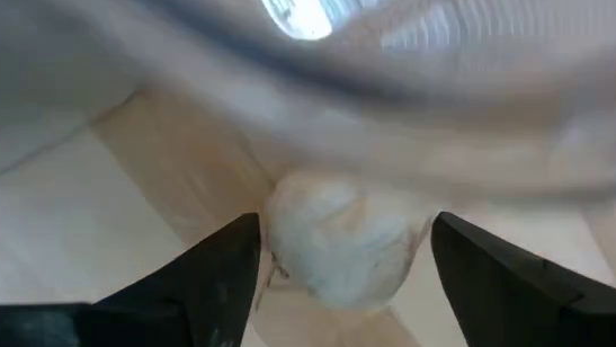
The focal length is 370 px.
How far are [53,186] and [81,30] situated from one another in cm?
4.6

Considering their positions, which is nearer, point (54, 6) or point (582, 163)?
point (54, 6)

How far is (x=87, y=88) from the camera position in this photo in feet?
0.332

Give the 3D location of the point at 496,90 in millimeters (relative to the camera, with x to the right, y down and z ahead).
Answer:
(59, -26, 113)

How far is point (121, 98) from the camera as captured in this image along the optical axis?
0.341ft

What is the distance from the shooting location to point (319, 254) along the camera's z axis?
0.370 ft

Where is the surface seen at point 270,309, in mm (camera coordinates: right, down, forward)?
(-12, 45, 122)

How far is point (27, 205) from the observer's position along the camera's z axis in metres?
0.109

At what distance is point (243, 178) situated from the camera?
11.2 centimetres

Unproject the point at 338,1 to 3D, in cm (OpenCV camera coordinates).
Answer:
(0.9, -4.9, 10.4)

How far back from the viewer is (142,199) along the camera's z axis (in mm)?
111

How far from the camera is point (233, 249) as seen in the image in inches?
3.23

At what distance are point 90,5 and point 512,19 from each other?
12.0cm

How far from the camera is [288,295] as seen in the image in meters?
0.122

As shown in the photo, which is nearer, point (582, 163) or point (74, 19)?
point (74, 19)

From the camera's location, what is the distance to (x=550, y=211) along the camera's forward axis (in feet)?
0.403

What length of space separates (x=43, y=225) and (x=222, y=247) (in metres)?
0.067

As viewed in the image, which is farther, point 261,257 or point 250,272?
point 261,257

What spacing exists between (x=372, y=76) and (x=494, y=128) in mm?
44

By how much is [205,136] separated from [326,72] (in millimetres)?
40

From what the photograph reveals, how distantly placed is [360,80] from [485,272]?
0.062 m
